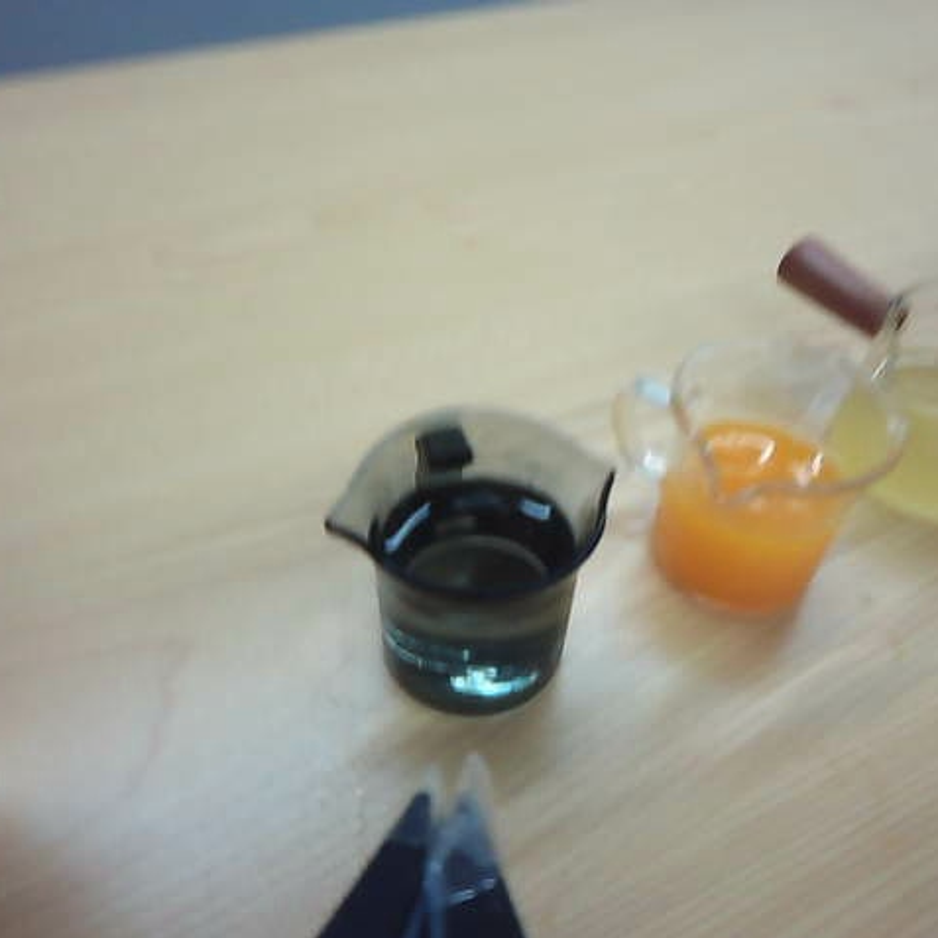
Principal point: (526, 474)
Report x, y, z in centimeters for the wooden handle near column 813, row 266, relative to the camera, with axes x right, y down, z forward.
(9.9, -7.2, 30.8)

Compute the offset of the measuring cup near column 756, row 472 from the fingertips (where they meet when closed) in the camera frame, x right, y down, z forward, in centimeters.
(7.2, -3.8, 14.7)

